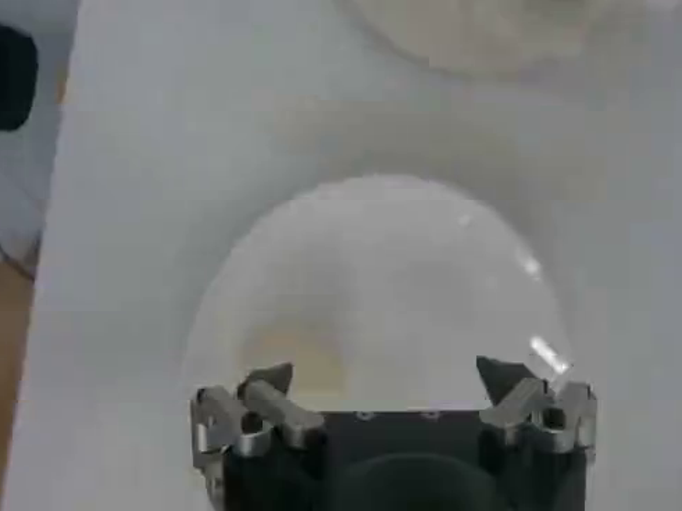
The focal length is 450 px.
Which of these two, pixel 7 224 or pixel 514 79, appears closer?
pixel 514 79

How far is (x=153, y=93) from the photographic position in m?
0.34

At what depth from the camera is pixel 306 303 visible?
345 mm

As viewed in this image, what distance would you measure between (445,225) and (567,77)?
8.02 inches

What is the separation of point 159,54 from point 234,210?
0.13 m

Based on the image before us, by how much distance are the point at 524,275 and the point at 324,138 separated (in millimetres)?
197

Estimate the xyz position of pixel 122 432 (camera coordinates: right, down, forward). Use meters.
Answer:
(-0.151, 0.123, 0.318)

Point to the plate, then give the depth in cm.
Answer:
(378,264), 35.6 cm

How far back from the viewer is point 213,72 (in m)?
0.35

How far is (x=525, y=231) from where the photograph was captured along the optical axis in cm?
39.5

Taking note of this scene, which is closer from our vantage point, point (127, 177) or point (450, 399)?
point (127, 177)

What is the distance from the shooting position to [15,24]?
2.718ft

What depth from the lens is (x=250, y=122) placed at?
0.35 m

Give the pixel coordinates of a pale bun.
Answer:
[289, 358]

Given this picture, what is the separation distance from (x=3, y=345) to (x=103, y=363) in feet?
2.13

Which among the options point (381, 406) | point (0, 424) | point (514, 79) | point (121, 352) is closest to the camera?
point (121, 352)

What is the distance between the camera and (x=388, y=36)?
0.37 metres

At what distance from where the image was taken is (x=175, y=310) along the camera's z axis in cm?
33.1

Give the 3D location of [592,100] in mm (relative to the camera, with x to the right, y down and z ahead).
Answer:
(241, -148, 420)
